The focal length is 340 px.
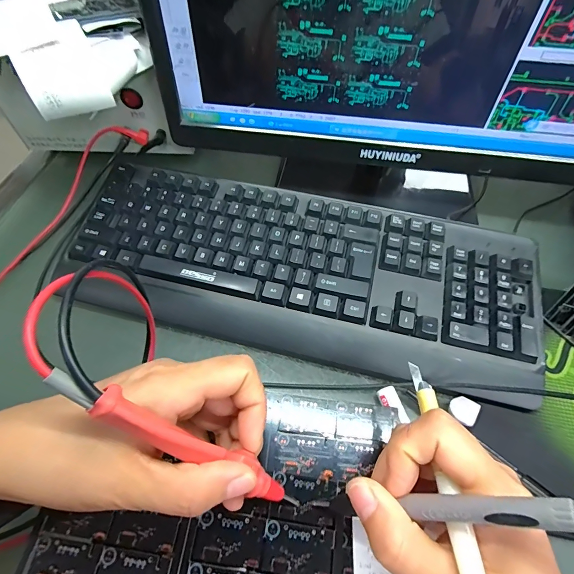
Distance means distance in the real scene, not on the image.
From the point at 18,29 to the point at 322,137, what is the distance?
250 millimetres

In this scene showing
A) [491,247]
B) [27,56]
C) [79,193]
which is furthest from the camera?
[79,193]

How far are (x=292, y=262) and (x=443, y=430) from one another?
7.73 inches

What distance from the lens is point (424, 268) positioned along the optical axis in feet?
1.03

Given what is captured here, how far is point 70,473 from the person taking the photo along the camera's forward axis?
14.3 centimetres

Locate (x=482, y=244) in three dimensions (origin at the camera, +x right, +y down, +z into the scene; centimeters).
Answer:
(18.5, -4.0, 32.7)

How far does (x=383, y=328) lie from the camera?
29.5 centimetres

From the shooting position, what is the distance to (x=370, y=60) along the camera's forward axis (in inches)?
11.06

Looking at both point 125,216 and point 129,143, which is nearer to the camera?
point 125,216

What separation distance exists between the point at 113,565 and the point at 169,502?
7.7cm

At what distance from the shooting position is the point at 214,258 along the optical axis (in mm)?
321

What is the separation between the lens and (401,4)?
25.2 centimetres

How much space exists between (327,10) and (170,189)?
0.21 metres

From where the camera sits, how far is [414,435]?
0.515ft

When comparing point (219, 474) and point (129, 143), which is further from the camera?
point (129, 143)

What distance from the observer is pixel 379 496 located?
15.7cm

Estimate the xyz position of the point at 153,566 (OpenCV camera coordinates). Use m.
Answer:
(-0.070, 0.147, 0.181)

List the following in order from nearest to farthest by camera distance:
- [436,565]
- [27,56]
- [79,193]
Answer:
[436,565], [27,56], [79,193]

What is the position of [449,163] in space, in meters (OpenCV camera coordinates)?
(0.156, -0.119, 0.331)

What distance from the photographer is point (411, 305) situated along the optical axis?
297 mm

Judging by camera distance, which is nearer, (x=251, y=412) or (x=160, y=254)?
(x=251, y=412)

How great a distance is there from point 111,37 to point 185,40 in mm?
65

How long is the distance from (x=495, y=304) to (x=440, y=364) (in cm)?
7.2
